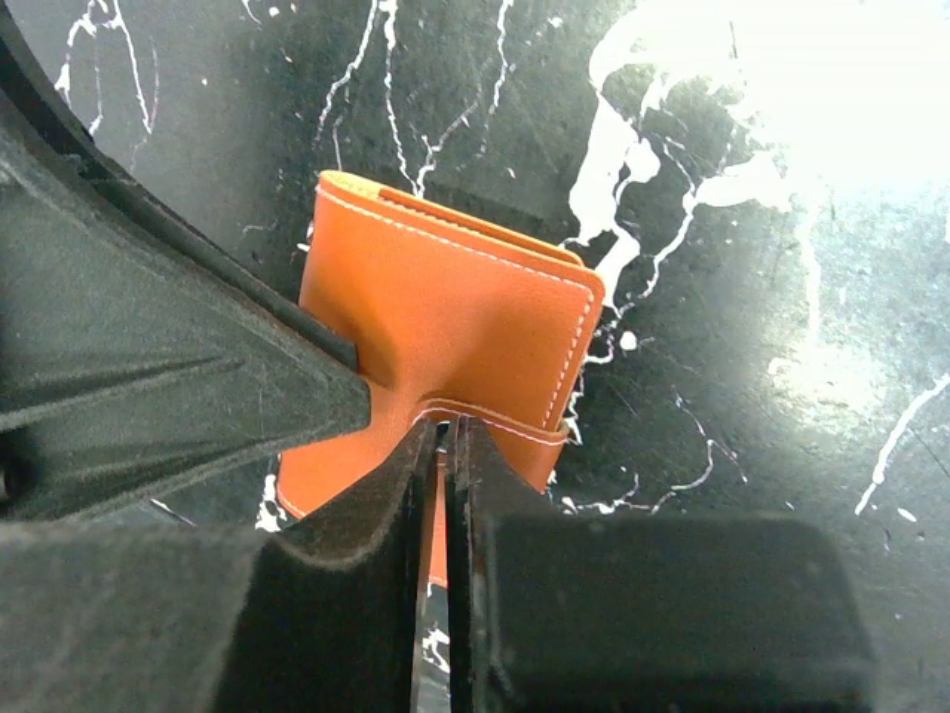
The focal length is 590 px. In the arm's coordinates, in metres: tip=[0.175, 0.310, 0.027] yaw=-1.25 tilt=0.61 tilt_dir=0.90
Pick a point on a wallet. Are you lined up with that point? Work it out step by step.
Wallet: pixel (469, 318)
Spot straight below the gripper: (444, 427)
Gap right in the picture ≈ 0.005 m
Gap up in the picture ≈ 0.029 m
Picture right, in the arm's axes = (cos(yaw), sin(yaw)) = (cos(-1.25), sin(-1.25)) = (0.315, -0.949)
Picture up, in the arm's axes = (-sin(yaw), cos(yaw)) = (0.949, 0.315)
Move = gap right * picture right + gap up * picture up = 0.005 * (0.315, -0.949) + 0.029 * (0.949, 0.315) = (0.029, 0.004) m
Target = tip + move = (0.175, 0.310) + (0.029, 0.004) = (0.204, 0.314) m
Distance to move = sqrt(0.029^2 + 0.004^2) = 0.029 m
Lined up (within 0.02 m)? 0.029 >= 0.02, so no
